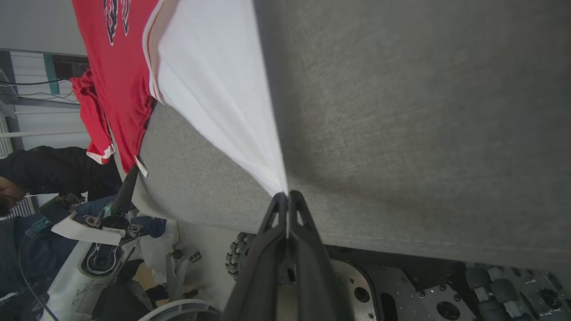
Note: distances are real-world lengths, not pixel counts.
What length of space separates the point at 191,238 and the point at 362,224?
5.067 ft

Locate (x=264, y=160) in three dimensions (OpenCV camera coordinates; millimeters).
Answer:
(-11, 0, 125)

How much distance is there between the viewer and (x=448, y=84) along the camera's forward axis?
0.07m

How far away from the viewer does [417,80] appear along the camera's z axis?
7.8cm

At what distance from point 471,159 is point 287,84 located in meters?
0.09

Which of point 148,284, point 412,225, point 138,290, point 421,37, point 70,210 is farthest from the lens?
point 148,284

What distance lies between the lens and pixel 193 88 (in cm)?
14.5

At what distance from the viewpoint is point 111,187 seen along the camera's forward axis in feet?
5.01

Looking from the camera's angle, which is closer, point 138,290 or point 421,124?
point 421,124

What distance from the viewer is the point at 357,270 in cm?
37.9

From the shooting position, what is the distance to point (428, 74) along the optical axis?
0.07 meters

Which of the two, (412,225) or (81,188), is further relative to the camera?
(81,188)

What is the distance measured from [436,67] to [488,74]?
14 millimetres

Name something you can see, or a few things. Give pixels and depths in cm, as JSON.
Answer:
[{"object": "person", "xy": [40, 174], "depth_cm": 116.2}, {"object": "white sleeve", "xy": [213, 88], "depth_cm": 13.5}]

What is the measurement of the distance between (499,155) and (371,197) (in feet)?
0.17

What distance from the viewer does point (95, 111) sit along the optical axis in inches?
17.88

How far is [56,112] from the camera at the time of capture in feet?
5.56

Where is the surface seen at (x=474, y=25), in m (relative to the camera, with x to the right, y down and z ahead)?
(0.055, -0.039, 0.061)
